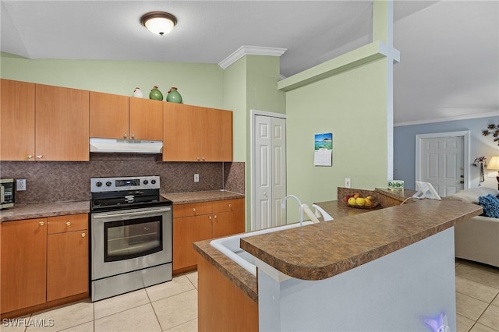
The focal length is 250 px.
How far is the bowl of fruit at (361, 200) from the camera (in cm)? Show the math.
Opposite edges: (344, 199), (378, 203)
True span ≈ 33.2 cm
Span in pixels = √((378 − 344)² + (203 − 199)²) = 34 px
Distance from the camera = focal length × true span / span in pixels = 250 × 33.2 / 34 = 244.1 cm
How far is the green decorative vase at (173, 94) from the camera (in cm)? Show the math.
Opposite edges: (166, 98), (182, 98)
True span ≈ 21.6 cm
Span in pixels = 182 − 166 = 16 px
Distance from the camera = focal length × true span / span in pixels = 250 × 21.6 / 16 = 337.5 cm
